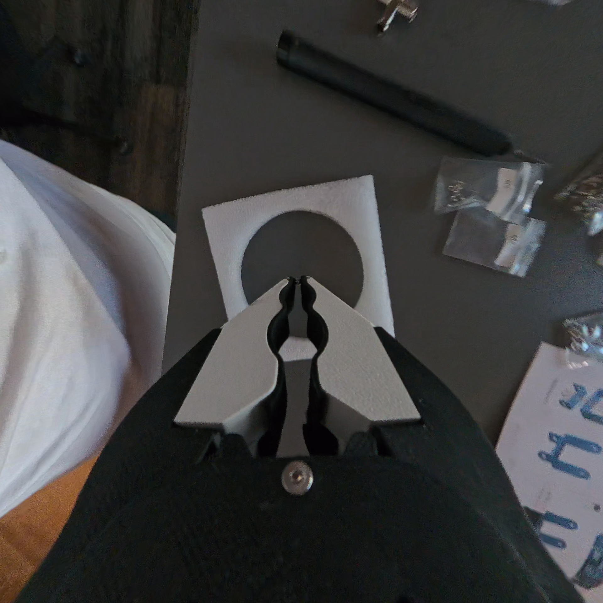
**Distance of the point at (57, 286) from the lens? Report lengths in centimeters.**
17.1 centimeters, roughly.

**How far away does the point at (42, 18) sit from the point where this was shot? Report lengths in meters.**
The camera is 1.083 meters from the point at (42, 18).

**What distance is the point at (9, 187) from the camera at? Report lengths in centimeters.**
It's roughly 15.6 centimeters from the lens.

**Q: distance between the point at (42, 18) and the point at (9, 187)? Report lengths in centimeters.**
Estimated: 174.1 centimeters.

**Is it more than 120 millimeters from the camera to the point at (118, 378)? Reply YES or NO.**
YES.

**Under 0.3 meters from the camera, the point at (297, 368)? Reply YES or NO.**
YES.

